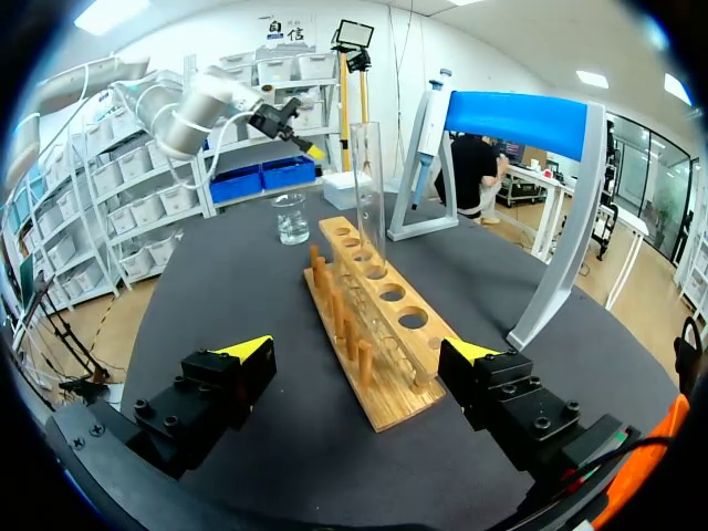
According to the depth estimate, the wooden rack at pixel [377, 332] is 23cm from the camera.
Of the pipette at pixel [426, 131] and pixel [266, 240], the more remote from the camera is pixel [266, 240].
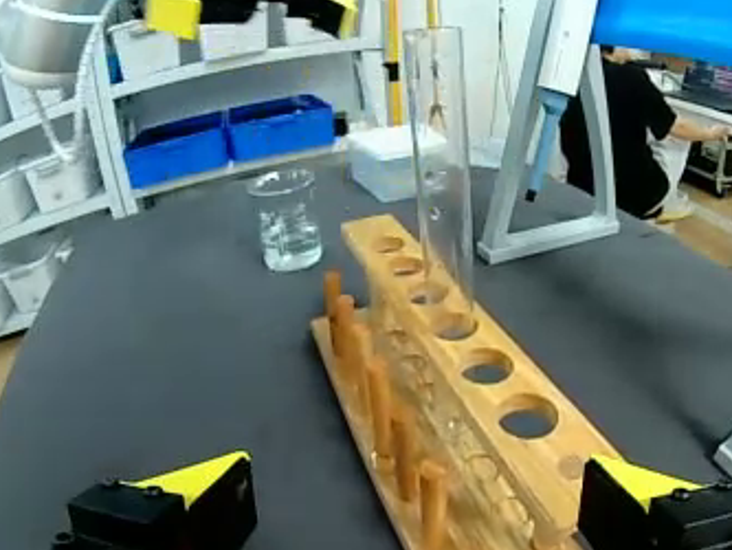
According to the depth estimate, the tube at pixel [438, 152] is 16cm from the camera.
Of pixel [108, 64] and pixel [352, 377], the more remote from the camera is pixel [108, 64].
